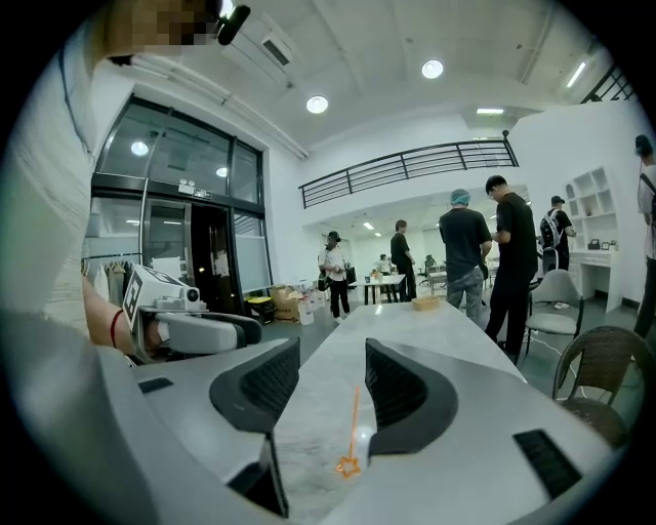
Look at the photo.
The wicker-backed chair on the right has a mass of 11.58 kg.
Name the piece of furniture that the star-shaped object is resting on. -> The long pale table
camera to the small wooden tray at [424, 303] distance pls
[feet] Answer in a sentence. -> Measured from the camera, the small wooden tray at [424, 303] is 2.7 feet away.
Judging from the image, how far is pixel [366, 192] from the small wooden tray at [424, 303] (feet)? Answer in a sentence. -> The distance from pixel [366, 192] to the small wooden tray at [424, 303] is 11.1 feet.
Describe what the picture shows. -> A wide-angle view past a gripper's black jaws shows a star-tipped orange stick on a long pale table, with several people standing in a bright white room with a balcony.
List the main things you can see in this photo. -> People, tables, chairs, gripper jaws, an orange star stick, shelves, a balcony railing, ceiling lights
Please tell me the depth of pixel [460, 244] as seen from the camera. [feet] Answer in a sentence. -> As far as I can tell, pixel [460, 244] is 3.6 feet from the camera.
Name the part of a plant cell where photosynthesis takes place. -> The chloroplast
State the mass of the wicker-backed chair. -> 11.58 kg
